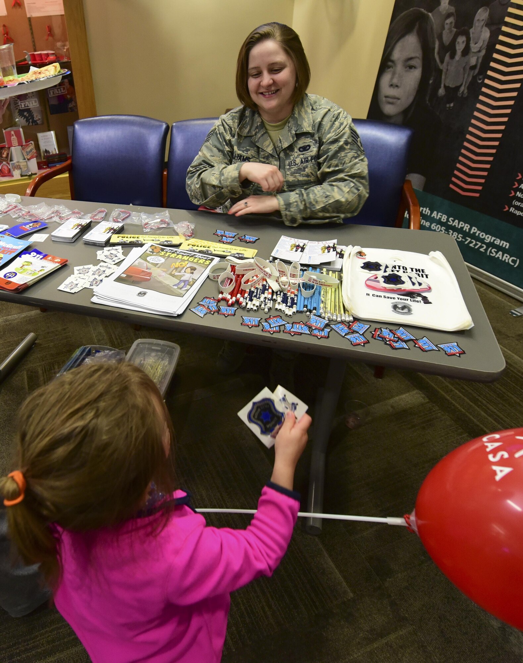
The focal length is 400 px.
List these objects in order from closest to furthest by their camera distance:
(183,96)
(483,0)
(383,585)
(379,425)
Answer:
(383,585) → (379,425) → (483,0) → (183,96)

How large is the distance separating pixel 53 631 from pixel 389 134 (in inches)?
85.5

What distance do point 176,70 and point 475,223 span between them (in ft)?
8.65

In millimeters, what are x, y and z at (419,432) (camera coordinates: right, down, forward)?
(655, 419, 1668)

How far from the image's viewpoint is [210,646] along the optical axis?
74cm

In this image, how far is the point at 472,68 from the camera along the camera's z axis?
92.0 inches

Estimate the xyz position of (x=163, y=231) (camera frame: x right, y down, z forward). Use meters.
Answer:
(-0.35, -0.36, 1.45)

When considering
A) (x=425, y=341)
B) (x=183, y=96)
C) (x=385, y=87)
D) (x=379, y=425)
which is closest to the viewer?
(x=425, y=341)

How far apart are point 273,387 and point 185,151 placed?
3.96ft

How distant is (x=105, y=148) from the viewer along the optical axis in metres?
2.04

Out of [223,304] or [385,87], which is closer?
[223,304]

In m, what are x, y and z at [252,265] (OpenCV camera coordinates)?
(-0.03, -0.19, 1.15)

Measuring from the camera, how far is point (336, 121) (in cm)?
153

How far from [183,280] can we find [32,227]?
26.6 inches

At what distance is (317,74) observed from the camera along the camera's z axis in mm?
3541

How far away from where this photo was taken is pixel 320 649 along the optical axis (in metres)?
1.09

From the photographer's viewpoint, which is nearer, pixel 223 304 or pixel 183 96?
pixel 223 304

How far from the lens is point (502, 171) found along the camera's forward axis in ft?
7.73

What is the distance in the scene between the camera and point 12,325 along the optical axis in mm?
2176

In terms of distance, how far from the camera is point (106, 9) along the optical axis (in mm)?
2857

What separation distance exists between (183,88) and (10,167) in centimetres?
156

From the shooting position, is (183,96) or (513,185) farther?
(183,96)

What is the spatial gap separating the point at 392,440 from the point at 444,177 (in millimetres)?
1911
